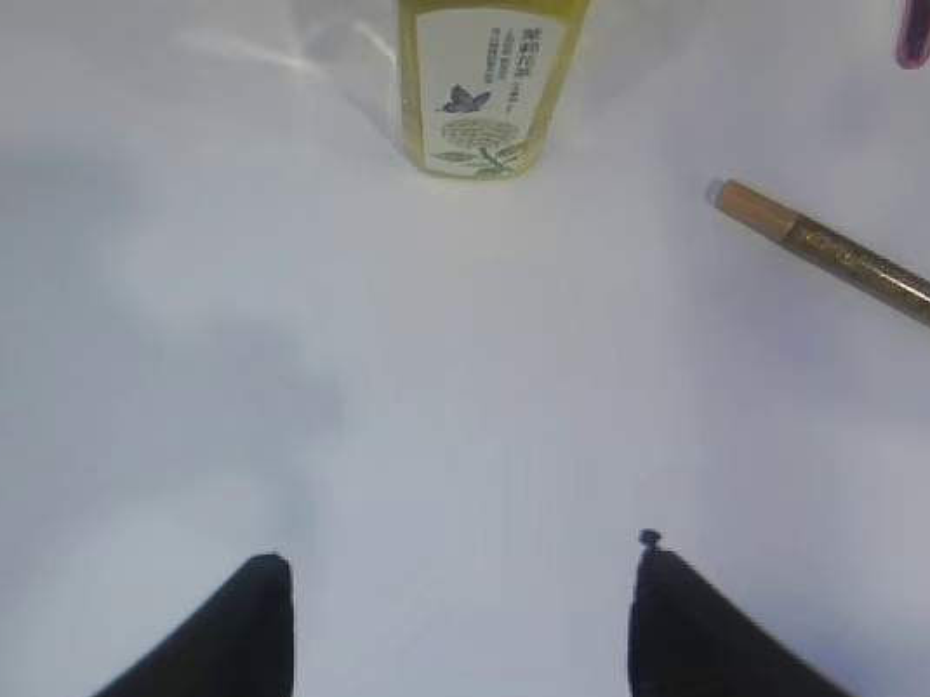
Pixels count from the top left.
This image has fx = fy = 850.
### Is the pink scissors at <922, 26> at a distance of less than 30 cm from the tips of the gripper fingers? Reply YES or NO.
NO.

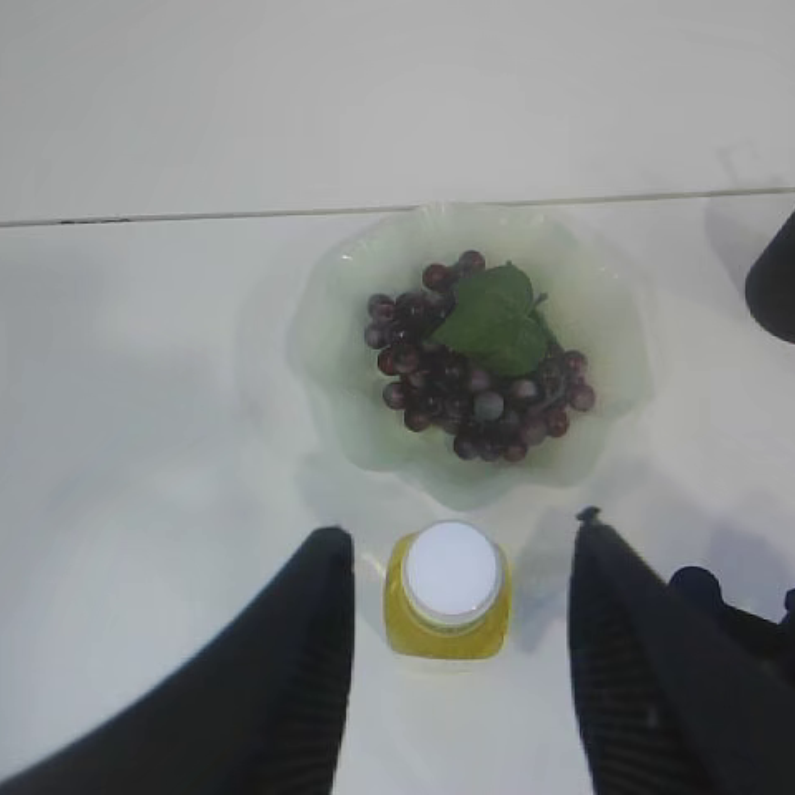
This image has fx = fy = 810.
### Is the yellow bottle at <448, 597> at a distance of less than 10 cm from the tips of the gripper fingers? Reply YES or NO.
NO.

